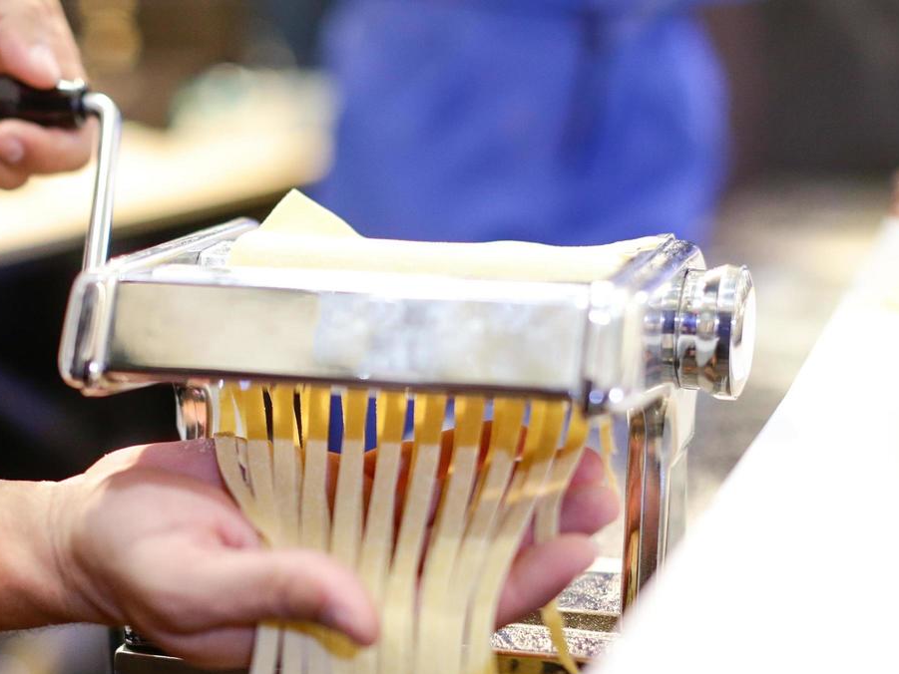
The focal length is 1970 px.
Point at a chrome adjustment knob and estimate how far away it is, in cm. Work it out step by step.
Pixel: (712, 331)
Opposite edges: (706, 392), (719, 265)
Span in pixels = sqrt((719 - 706)**2 + (392 - 265)**2) = 128 px
Real span ~ 4.5 cm
Distance from the camera = focal length * real span / span in pixels = 1970 * 4.5 / 128 = 69.3 cm
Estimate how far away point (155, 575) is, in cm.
69.3
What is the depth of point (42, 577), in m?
0.767
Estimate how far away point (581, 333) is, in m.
0.643
